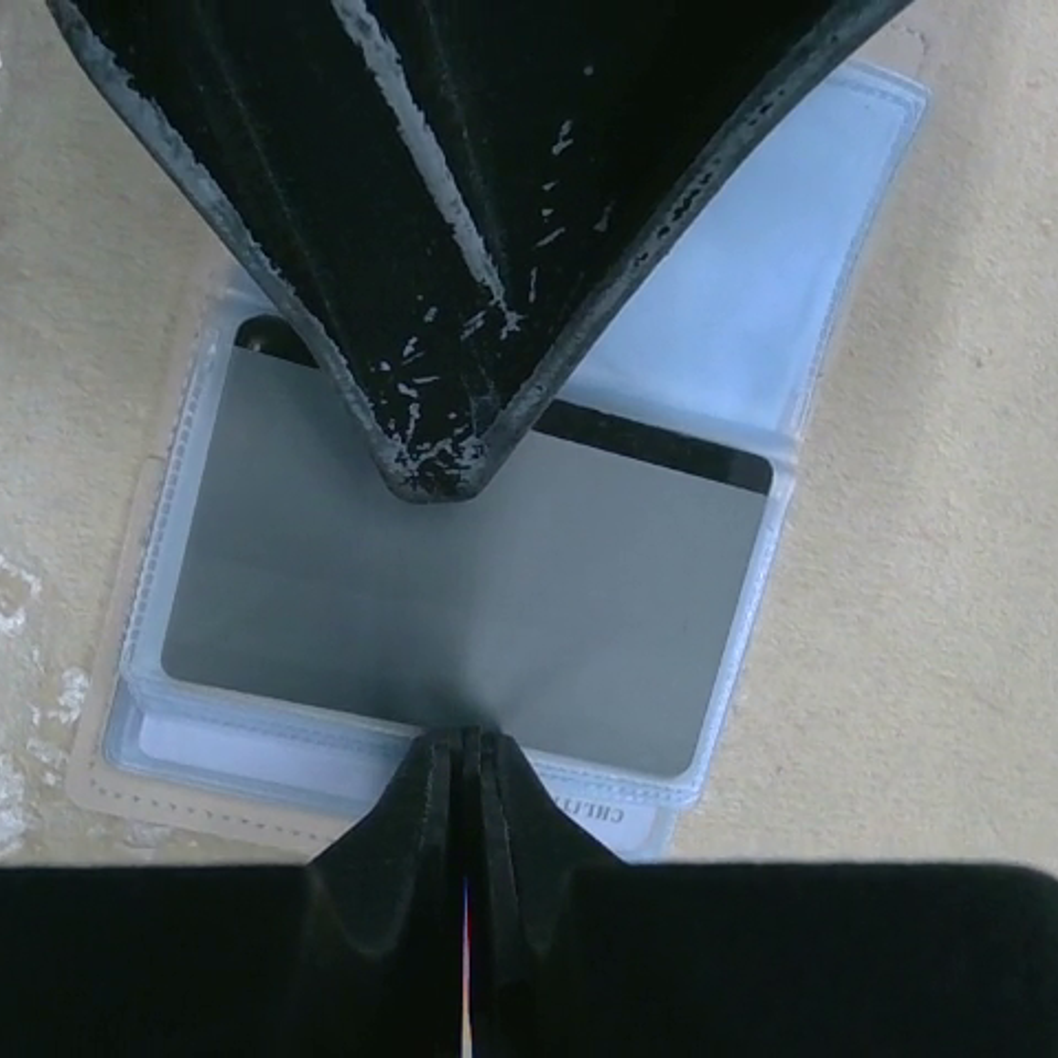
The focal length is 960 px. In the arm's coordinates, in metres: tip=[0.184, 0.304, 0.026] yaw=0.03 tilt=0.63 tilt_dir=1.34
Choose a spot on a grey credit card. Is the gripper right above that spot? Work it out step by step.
Grey credit card: at (519, 611)
Where the gripper would land: (453, 680)
Error right in the picture ≈ 0.011 m
Error up in the picture ≈ 0.012 m
Picture right, in the arm's axes = (cos(yaw), sin(yaw)) = (cos(0.03), sin(0.03)) = (1.000, 0.030)
Picture up, in the arm's axes = (-sin(yaw), cos(yaw)) = (-0.030, 1.000)
Move = error right × picture right + error up × picture up = 0.011 × (1.000, 0.030) + 0.012 × (-0.030, 1.000) = (0.011, 0.012) m
New position = tip + move = (0.184, 0.304) + (0.011, 0.012) = (0.195, 0.316) m
Distance to move = √(0.011² + 0.012²) = 0.016 m
Lined up (within 0.02 m)? 0.016 < 0.02, so yes
